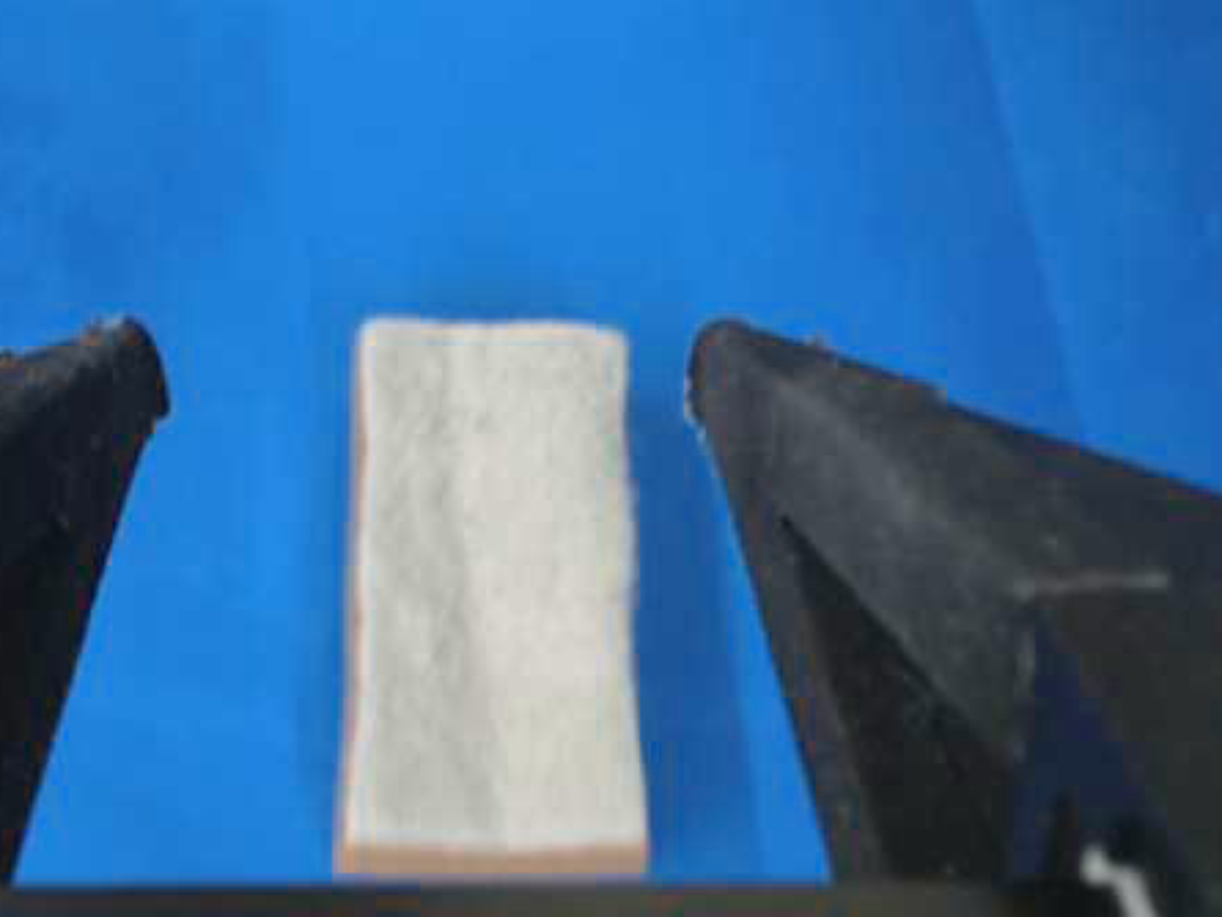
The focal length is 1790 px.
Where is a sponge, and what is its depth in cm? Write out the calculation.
Position in the image: (490, 591)
Opposite edges: (344, 597), (635, 597)
Apparent span = 635 - 344 = 291 px
Real span: about 5.5 cm
Depth = focal length * real span / apparent span = 1790 * 5.5 / 291 = 33.8 cm
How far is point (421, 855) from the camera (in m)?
0.318
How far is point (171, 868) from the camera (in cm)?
34.0
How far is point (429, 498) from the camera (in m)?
0.347
